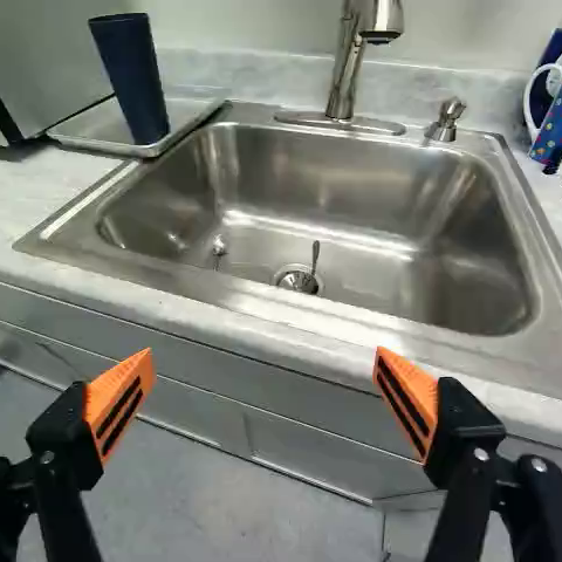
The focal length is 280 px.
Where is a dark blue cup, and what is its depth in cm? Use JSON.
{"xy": [122, 35], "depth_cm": 38.6}
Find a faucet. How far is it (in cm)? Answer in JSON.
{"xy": [374, 22], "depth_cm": 29.8}
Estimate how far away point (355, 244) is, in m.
0.640
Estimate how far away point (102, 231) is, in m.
0.369
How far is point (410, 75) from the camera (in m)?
0.533
